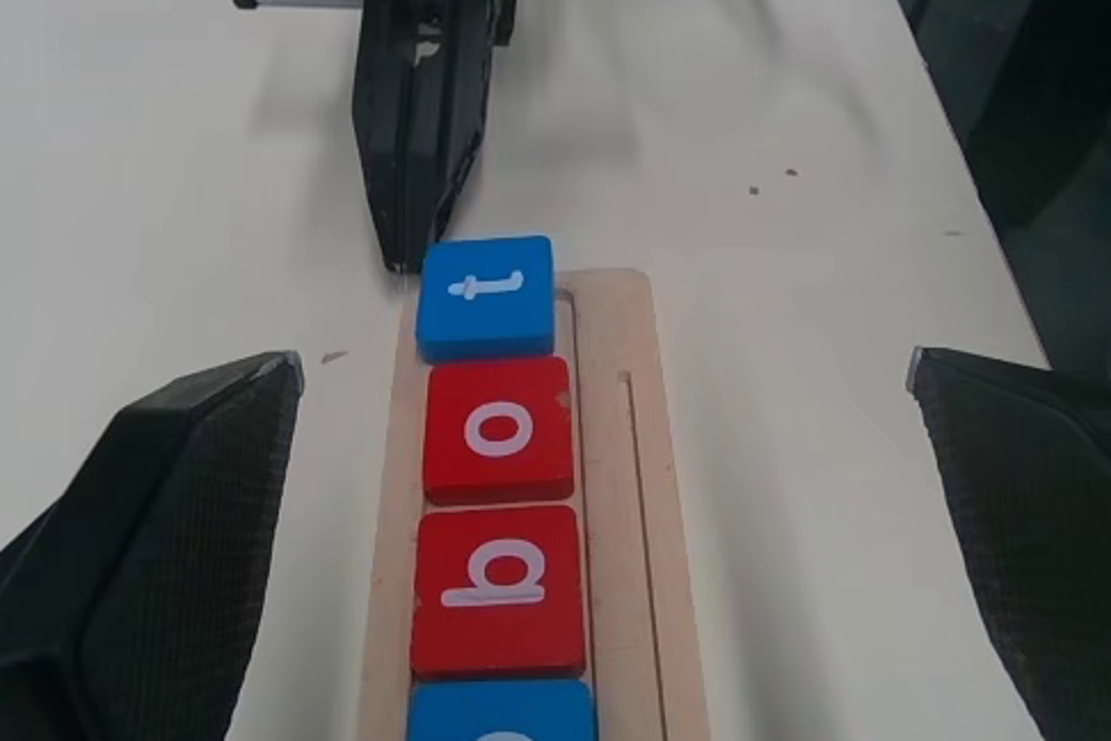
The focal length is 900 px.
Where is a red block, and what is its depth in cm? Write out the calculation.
Location: (497, 582)
Edge pixels: (417, 594), (582, 590)
Span in the image = √((582 − 417)² + (594 − 590)²) = 165 px
Actual span ≈ 2.8 cm
Distance from the camera = focal length × actual span ÷ span in the image = 900 × 2.8 ÷ 165 = 15.3 cm
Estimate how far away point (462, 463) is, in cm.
16.5
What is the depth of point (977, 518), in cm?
9.1
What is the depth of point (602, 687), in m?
0.15
